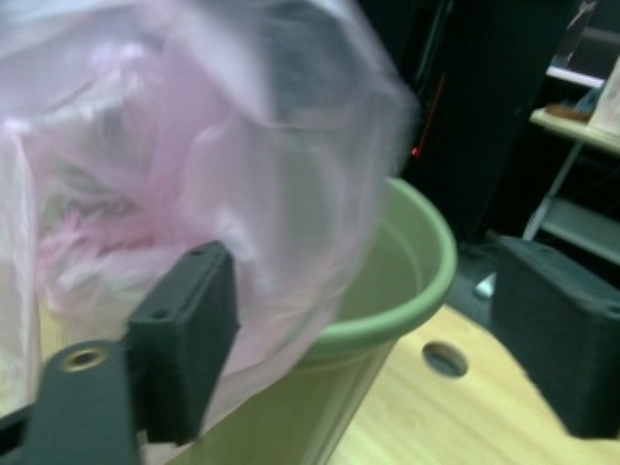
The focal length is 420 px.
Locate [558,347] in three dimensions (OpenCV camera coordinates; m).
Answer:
(0.045, 0.021, 0.074)

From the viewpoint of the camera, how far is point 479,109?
1.67 m

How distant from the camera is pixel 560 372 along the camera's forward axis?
73mm

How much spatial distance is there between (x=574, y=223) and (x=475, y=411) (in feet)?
5.43

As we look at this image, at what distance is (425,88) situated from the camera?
196.9 cm

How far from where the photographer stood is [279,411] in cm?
19.8

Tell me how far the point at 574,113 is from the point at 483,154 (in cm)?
37.9

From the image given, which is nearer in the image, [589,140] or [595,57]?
[589,140]

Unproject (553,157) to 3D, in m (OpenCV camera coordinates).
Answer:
(0.995, -0.305, 1.675)

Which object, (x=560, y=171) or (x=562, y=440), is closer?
(x=562, y=440)

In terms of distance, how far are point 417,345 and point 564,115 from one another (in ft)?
4.12

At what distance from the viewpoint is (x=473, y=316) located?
1.55m

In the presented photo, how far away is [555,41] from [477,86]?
13.12 inches

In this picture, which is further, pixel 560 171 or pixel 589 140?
pixel 560 171

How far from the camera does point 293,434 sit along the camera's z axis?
213 millimetres

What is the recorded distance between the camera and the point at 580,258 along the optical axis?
1890 millimetres

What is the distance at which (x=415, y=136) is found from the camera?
2050 millimetres
